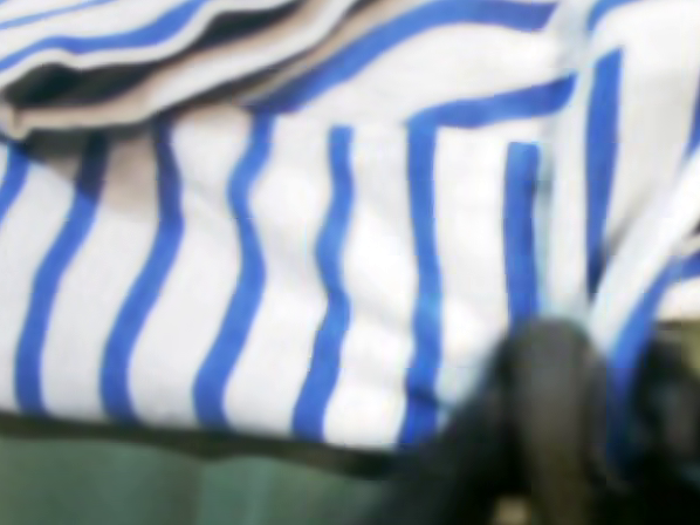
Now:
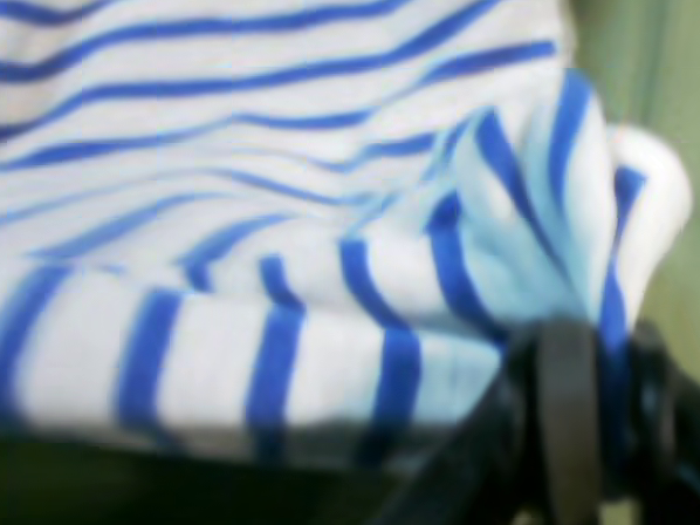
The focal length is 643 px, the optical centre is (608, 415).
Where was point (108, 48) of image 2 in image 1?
out of view
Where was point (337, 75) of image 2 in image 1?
out of view
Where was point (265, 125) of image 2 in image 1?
out of view
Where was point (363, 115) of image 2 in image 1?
out of view
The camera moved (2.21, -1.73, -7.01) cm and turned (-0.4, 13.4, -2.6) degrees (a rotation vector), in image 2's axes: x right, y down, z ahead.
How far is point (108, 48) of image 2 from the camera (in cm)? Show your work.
Match in image 1: out of view, so can't triangulate
Depth by eye ~ 16.1 cm
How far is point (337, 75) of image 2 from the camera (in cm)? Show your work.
Match in image 1: out of view, so can't triangulate
Depth by eye ~ 16.2 cm
